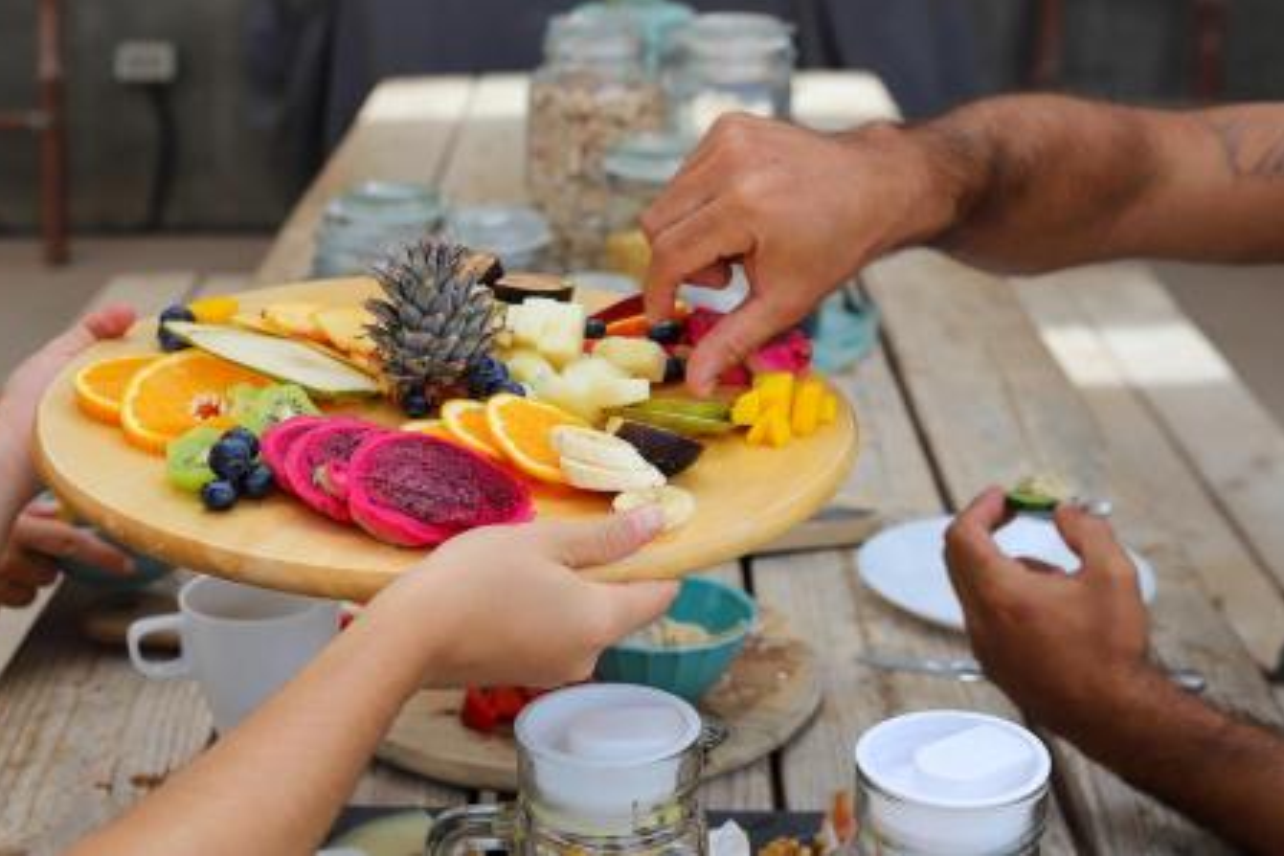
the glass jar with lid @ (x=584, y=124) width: 11 cm
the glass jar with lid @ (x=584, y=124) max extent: 21 cm
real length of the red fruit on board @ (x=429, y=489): 10 cm
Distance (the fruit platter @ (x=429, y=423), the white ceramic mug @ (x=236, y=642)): 15 cm
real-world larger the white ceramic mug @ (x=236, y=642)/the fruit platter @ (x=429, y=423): the fruit platter
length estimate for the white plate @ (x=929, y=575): 18 cm
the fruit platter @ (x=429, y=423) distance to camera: 171 cm
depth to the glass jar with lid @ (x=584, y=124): 270 cm
